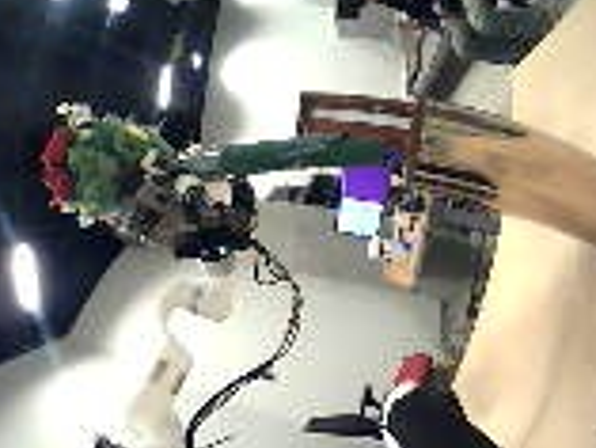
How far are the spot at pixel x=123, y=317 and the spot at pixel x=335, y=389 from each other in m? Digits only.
2.47
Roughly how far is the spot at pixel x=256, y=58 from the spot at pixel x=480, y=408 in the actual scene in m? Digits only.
5.09
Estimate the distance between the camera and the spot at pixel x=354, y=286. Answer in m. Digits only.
2.99
